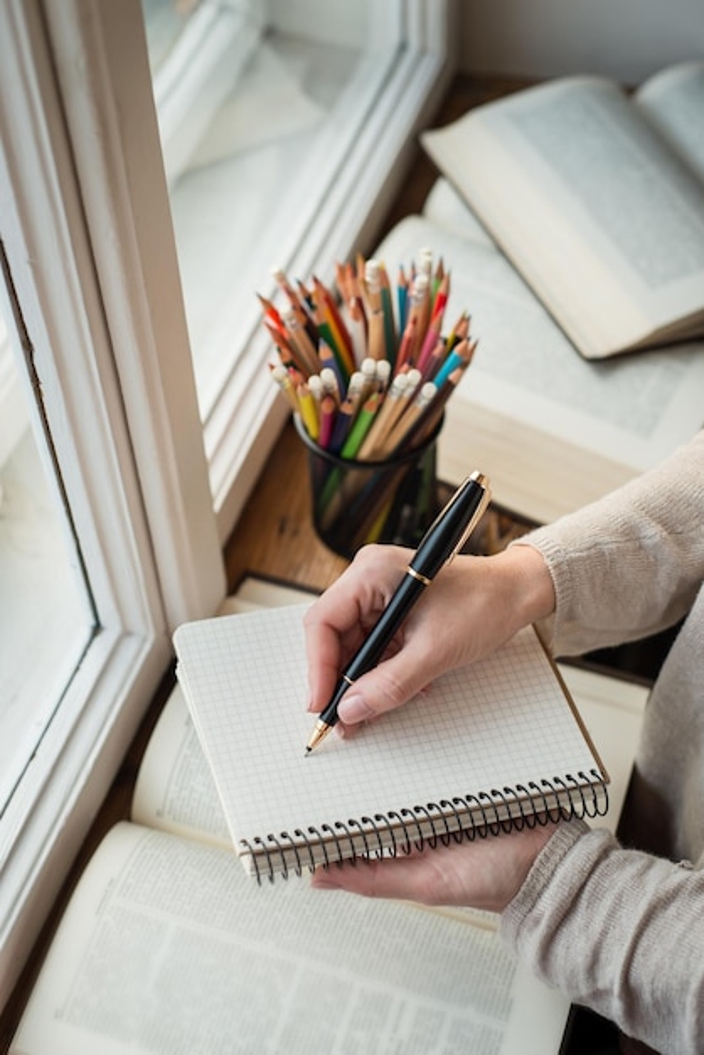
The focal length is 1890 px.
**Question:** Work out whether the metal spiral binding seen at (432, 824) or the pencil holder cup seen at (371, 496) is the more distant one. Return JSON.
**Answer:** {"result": "pencil holder cup"}

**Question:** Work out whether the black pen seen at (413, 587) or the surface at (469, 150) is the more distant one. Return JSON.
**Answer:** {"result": "surface at (469, 150)"}

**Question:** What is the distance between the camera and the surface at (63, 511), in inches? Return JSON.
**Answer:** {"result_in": 35.0}

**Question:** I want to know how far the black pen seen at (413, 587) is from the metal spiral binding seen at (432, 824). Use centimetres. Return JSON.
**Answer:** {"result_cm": 9.7}

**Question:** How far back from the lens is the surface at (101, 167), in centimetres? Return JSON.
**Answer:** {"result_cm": 73.7}

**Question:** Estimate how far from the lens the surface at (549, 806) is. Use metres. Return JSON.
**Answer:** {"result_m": 0.777}

